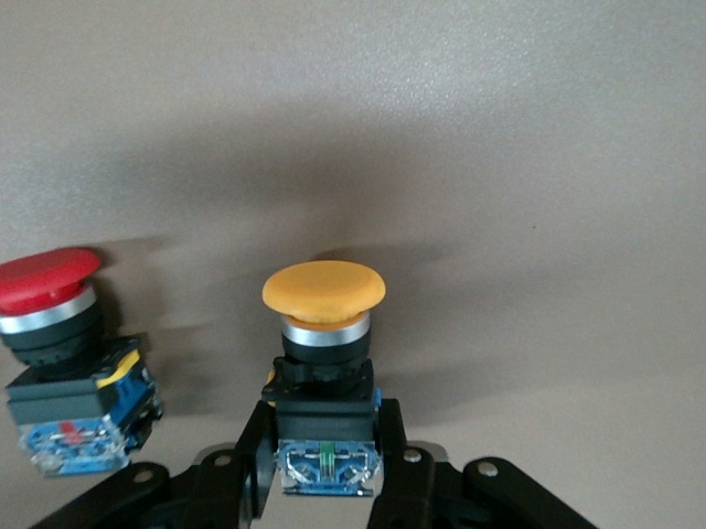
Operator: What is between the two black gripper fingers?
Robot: A push button with a yellow mushroom-shaped cap is between the gripper fingers.
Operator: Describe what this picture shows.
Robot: Two mushroom-head push buttons, one red and one yellow, with clear blue-tinted bases are seen against a plain light grey surface, with black gripper fingers around the yellow one.
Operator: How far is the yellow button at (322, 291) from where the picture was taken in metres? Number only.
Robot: 0.130
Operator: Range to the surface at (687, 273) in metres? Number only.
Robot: 0.161
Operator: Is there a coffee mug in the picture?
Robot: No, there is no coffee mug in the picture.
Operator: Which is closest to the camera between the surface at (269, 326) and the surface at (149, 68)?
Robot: surface at (149, 68)
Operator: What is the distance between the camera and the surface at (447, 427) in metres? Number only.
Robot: 0.183
